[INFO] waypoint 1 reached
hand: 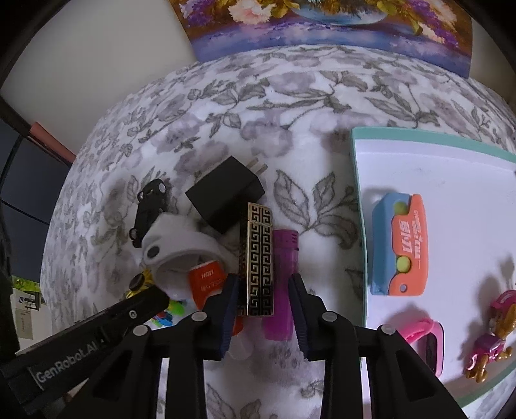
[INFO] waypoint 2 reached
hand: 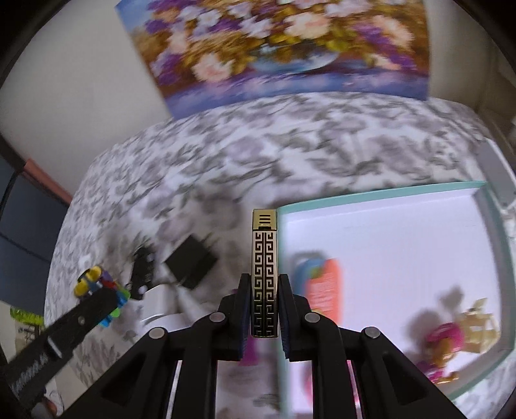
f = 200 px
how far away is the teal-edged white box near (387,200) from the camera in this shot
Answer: 0.175 metres
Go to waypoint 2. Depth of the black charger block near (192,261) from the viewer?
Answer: 0.196 metres
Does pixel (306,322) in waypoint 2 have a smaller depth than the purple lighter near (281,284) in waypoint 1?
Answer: yes
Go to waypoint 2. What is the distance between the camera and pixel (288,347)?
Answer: 0.066 metres
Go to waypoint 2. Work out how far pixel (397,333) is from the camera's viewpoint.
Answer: 0.132 metres
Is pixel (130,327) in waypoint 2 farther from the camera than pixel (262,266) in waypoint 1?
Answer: yes
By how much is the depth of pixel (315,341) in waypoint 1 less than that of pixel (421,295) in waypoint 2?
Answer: 0.072 metres
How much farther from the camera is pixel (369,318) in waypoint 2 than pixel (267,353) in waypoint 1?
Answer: 0.025 metres
